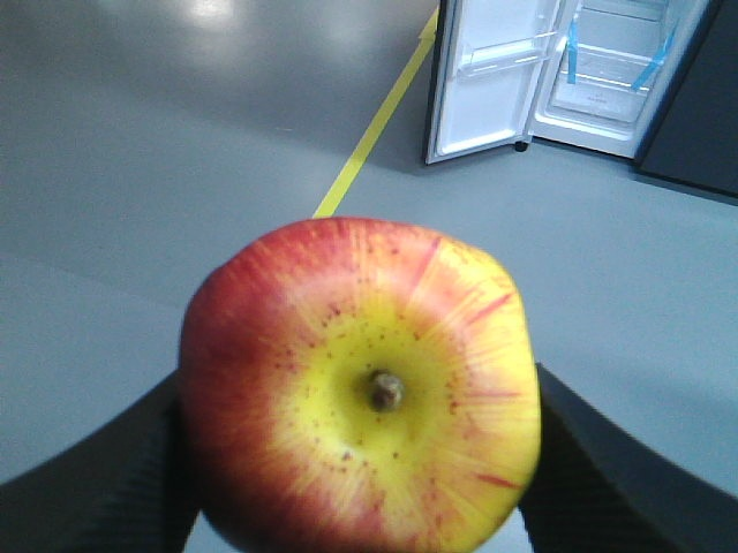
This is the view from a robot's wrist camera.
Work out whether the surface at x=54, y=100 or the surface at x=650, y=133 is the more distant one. surface at x=54, y=100
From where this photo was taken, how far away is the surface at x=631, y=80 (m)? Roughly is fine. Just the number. 1.8
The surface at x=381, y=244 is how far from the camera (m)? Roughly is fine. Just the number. 0.1
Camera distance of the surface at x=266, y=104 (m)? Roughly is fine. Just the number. 2.2
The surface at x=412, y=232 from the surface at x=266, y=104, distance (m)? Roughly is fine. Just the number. 2.2
